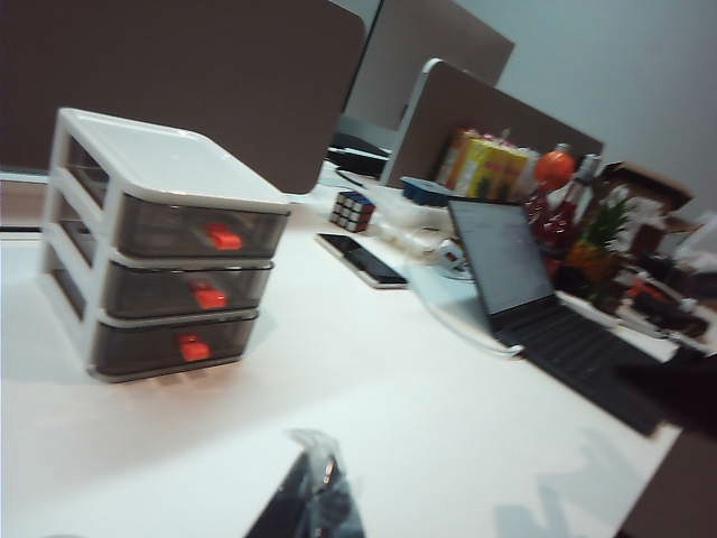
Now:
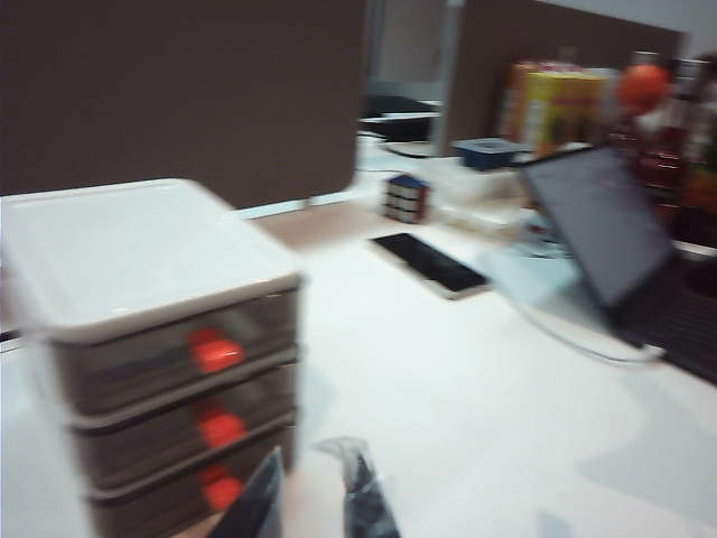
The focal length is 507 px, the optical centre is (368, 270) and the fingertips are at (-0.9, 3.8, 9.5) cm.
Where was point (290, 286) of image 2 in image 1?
[281, 212]
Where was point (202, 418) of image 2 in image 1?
[196, 289]
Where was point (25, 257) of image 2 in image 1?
[102, 146]
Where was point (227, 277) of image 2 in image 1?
[242, 193]
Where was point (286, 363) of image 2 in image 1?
[263, 269]
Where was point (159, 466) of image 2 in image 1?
[158, 314]
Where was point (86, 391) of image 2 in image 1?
[130, 237]
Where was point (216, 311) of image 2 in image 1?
[231, 211]
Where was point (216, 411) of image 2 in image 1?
[208, 287]
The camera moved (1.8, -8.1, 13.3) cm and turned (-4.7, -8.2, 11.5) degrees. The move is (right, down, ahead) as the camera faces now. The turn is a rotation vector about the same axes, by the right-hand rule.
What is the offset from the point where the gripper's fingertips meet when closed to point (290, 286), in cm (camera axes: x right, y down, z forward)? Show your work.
In image 1: (281, 212)
Lens distortion: small
With the camera's turn undone = (281, 212) rotated by (4.7, 8.2, -11.5) degrees = (340, 182)
Disparity in y = 182 − 286 = -104 px
Pixels from centre = 182 − 270 = -88 px
Depth = (focal length × move down − pixels from centre × move ahead) ÷ disparity = (507 × (-8.1) − (-88) × 13.3) ÷ (-104) = (-4106.7 − (-1170.4)) ÷ (-104) = -2936.3 ÷ (-104) = 28.2 cm
Right of the camera = (x − centre x) × depth ÷ focal length = (290 − 368) × 28.2 ÷ 507 = -4.3 cm
Down from the camera = (y − centre y) × depth ÷ focal length = (286 − 270) × 28.2 ÷ 507 = 0.9 cm
From the fingertips = (right, down, depth) − fingertips = (-4.3, 0.9, 28.2) − (-0.9, 3.8, 9.5) = (-3.4, -2.9, 18.7) cm
If I closed now, would that point be between the fingertips? no
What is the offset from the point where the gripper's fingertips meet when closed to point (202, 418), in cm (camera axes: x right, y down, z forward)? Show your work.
In image 1: (196, 289)
Lens distortion: small
With the camera's turn undone = (196, 289) rotated by (4.7, 8.2, -11.5) degrees = (276, 273)
Disparity in y = 273 − 418 = -145 px
Pixels from centre = 273 − 270 = 3 px
Depth = (focal length × move down − pixels from centre × move ahead) ÷ disparity = (507 × (-8.1) − 3 × 13.3) ÷ (-145) = (-4106.7 − 39.9) ÷ (-145) = -4146.6 ÷ (-145) = 28.6 cm
Right of the camera = (x − centre x) × depth ÷ focal length = (202 − 368) × 28.6 ÷ 507 = -9.4 cm
Down from the camera = (y − centre y) × depth ÷ focal length = (418 − 270) × 28.6 ÷ 507 = 8.3 cm
From the fingertips = (right, down, depth) − fingertips = (-9.4, 8.3, 28.6) − (-0.9, 3.8, 9.5) = (-8.5, 4.5, 19.1) cm
If I closed now, would that point be between the fingertips? no
